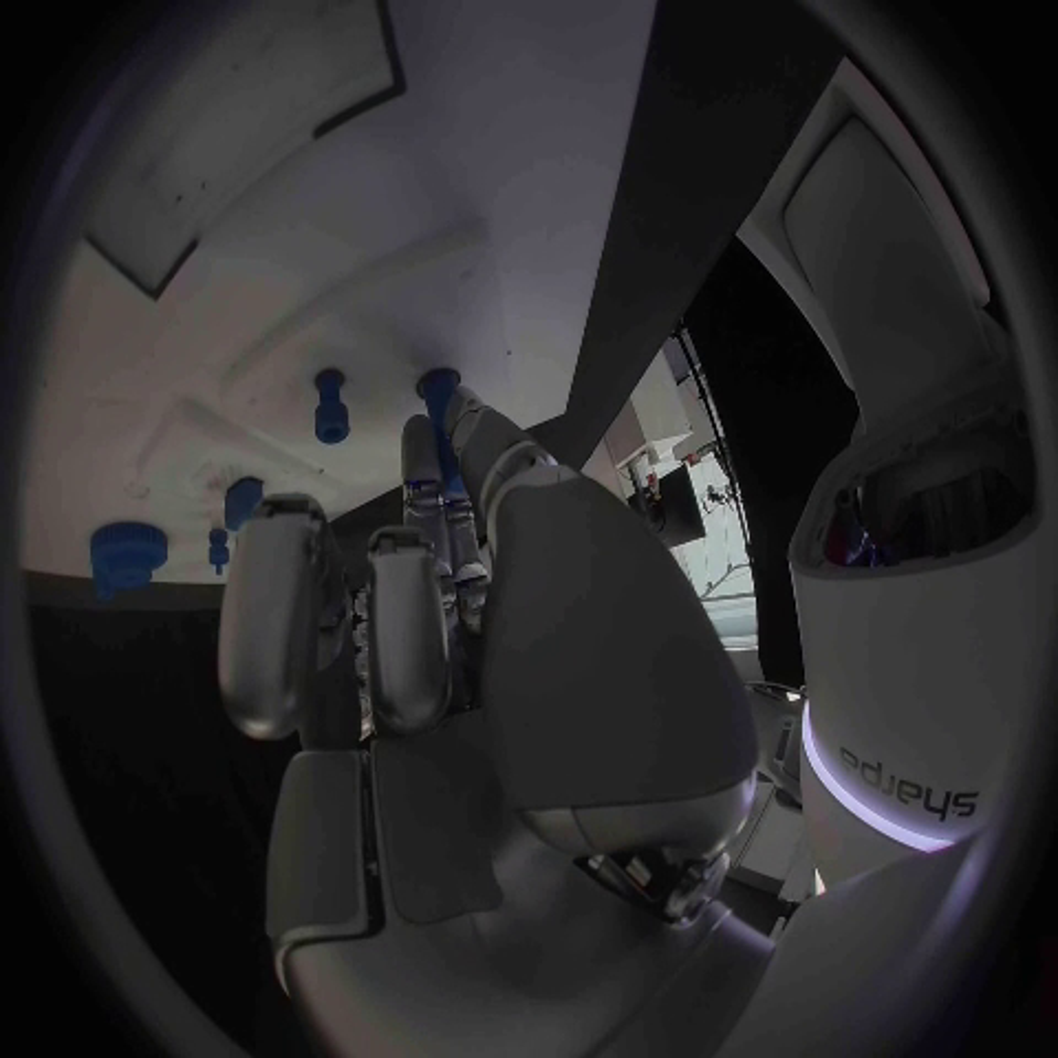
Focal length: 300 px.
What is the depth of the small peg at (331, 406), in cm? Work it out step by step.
True span ≈ 2.5 cm
Endpoints: (330, 368), (333, 443)
Span in the image = sqrt((333 - 330)^2 + (443 - 368)^2) = 75 px
Distance from the camera = focal length * true span / span in the image = 300 * 2.5 / 75 = 10.0 cm
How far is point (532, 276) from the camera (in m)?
0.106
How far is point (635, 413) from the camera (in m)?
1.539
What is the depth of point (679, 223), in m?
0.099
